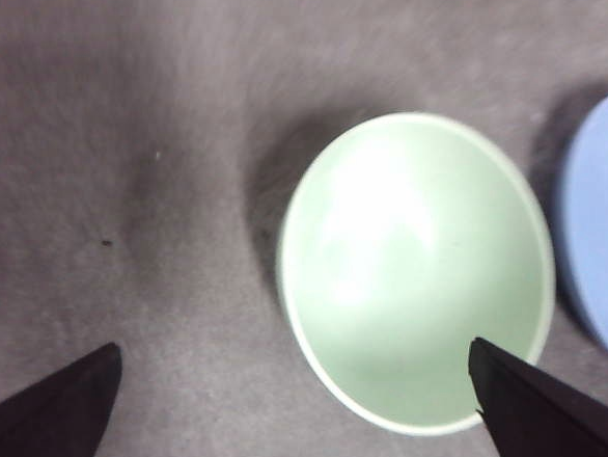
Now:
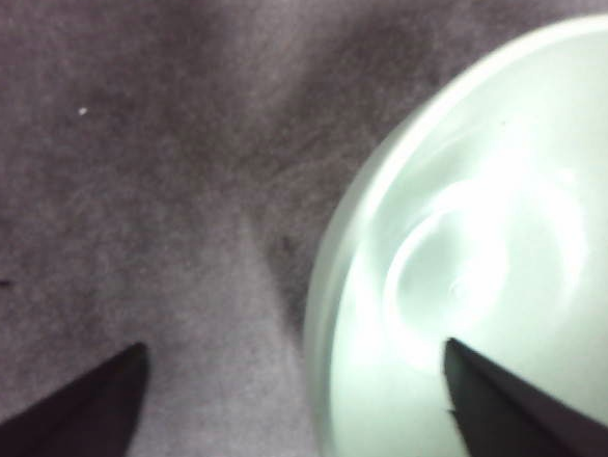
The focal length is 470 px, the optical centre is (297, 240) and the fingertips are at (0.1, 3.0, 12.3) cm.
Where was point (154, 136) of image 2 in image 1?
[194, 170]
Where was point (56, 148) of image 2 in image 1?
[143, 173]
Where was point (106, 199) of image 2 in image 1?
[166, 201]
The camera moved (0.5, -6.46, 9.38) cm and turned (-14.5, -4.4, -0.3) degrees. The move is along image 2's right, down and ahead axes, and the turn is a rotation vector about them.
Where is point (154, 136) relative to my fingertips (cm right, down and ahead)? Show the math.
Same point in image 1: (194, 170)
Lens distortion: small
Without the rotation = (194, 170) rotated by (14.5, 4.4, 0.3) degrees = (226, 42)
Disparity in y = 42 - 136 = -94 px
Pixels from centre = 42 - 240 = -198 px
Depth = (focal length × move down - pixels from centre × move ahead) / disparity = (470 × (-6.46) - (-198) × 9.38) / (-94) = (-3036.2 - (-1857.24)) / (-94) = -1178.96 / (-94) = 12.5 cm
Right of the camera = (x - centre x) × depth / focal length = (154 - 297) × 12.5 / 470 = -3.8 cm
Down from the camera = (y - centre y) × depth / focal length = (136 - 240) × 12.5 / 470 = -2.8 cm
Offset = (right, down, depth) - fingertips = (-3.8, -2.8, 12.5) - (0.1, 3.0, 12.3) = (-3.9, -5.8, 0.2) cm
Between the fingers? no
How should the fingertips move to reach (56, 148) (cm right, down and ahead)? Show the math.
Same point in image 1: (143, 173)
Lens distortion: small
Without the rotation = (143, 173) rotated by (14.5, 4.4, 0.3) degrees = (173, 47)
Disparity in x = 173 - 56 = 117 px
Pixels from centre = 173 - 297 = -124 px
Depth = (focal length × move right - pixels from centre × move ahead) / disparity = (470 × 0.5 - (-124) × 9.38) / 117 = (235 - (-1163.12)) / 117 = 1398.12 / 117 = 11.9 cm
Right of the camera = (x - centre x) × depth / focal length = (56 - 297) × 11.9 / 470 = -6.1 cm
Down from the camera = (y - centre y) × depth / focal length = (148 - 240) × 11.9 / 470 = -2.3 cm
Offset = (right, down, depth) - fingertips = (-6.1, -2.3, 11.9) - (0.1, 3.0, 12.3) = (-6.2, -5.3, -0.4) cm
Between the fingers? no
